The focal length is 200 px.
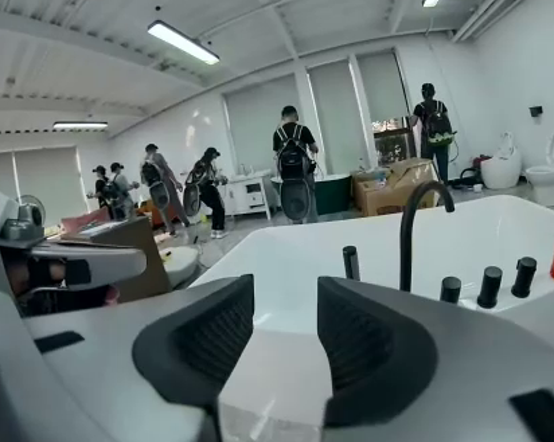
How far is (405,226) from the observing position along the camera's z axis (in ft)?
1.636

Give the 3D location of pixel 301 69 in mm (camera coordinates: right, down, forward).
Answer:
(604, -3584, 3975)

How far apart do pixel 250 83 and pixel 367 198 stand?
4.167 meters

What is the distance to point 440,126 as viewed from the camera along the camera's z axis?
8.750 feet

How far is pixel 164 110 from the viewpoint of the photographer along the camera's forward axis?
5.088 m

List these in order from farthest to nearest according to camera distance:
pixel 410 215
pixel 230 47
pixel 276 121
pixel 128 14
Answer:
pixel 276 121 > pixel 230 47 > pixel 128 14 > pixel 410 215

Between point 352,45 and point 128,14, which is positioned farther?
point 352,45

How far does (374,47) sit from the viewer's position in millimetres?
3333

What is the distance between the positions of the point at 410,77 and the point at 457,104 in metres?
1.264

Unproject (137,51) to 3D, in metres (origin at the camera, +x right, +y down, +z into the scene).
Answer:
(-2.612, -2.918, 2.460)

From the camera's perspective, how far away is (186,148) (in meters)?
5.288

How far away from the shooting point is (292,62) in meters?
3.959

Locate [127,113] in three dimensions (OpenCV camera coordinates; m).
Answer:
(-4.479, -2.928, 4.646)

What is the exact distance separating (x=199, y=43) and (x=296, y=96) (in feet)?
8.848

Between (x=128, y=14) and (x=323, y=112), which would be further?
(x=323, y=112)

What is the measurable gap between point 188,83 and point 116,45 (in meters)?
1.903

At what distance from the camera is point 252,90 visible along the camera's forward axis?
454.6 centimetres

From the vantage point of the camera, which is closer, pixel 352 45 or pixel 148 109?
pixel 352 45

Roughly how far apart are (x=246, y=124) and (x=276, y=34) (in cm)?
235.6

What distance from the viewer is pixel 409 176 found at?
2.275 metres

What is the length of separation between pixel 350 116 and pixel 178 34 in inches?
152.00

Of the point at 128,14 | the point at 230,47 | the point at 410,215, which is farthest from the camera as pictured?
the point at 230,47

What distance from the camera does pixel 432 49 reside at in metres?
2.907
